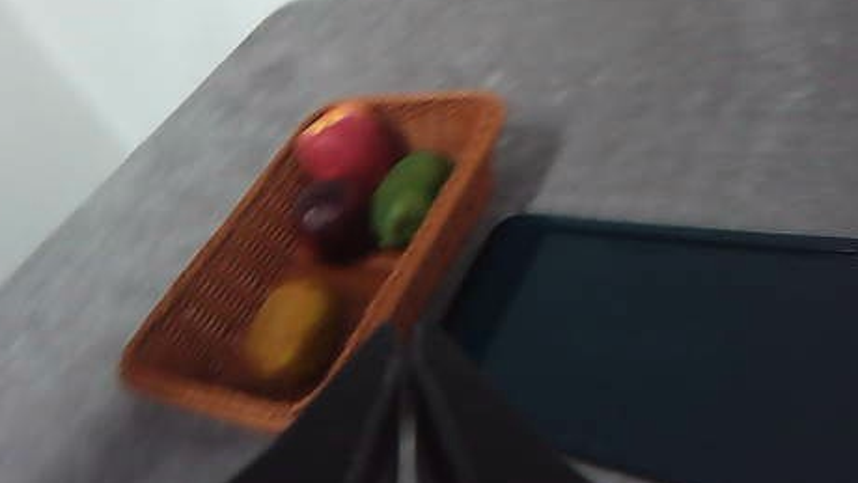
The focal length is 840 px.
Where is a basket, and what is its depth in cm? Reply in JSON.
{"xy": [183, 357], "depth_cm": 58.5}
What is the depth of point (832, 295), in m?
0.442
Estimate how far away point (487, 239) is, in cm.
58.6
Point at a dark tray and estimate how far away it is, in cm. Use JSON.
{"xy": [743, 366], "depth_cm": 43.3}
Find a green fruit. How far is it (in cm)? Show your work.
Location: (411, 187)
Edge pixels: (378, 241), (430, 152)
Span in pixels = √((430 - 378)² + (241 - 152)²) = 103 px
True span ≈ 7.2 cm
Depth = focal length · true span / span in pixels = 840 · 7.2 / 103 = 58.7 cm
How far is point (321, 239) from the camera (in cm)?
59.1
